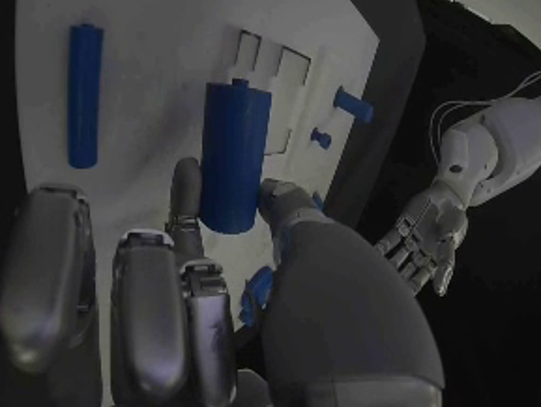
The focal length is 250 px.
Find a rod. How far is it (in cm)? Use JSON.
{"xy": [83, 90], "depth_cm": 8.7}
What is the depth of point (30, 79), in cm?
7.9
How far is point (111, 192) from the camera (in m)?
0.134
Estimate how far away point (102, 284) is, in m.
0.155
